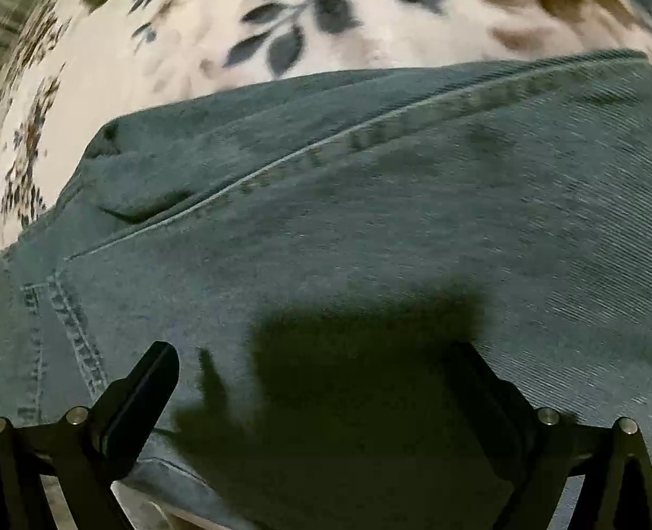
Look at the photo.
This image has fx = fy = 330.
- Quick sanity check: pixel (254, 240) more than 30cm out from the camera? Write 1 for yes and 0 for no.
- 0
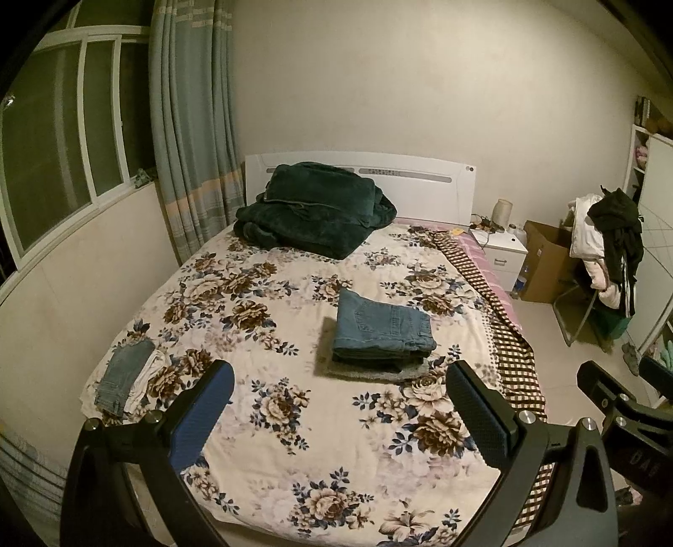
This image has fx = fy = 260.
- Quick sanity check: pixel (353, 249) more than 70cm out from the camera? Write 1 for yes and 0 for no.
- 1
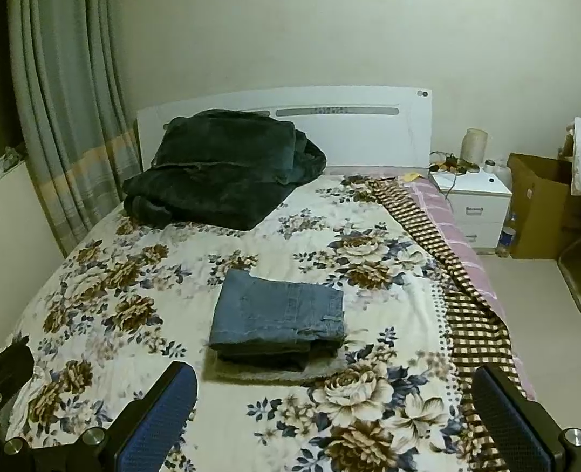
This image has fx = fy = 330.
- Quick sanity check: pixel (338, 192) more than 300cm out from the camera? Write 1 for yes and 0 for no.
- 0
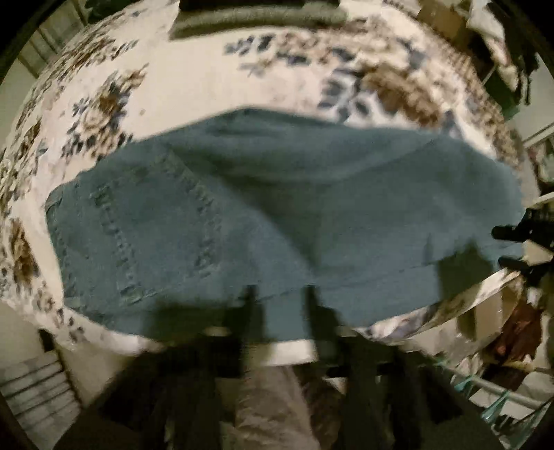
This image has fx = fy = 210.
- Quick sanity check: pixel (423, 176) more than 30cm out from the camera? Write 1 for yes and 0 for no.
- 0
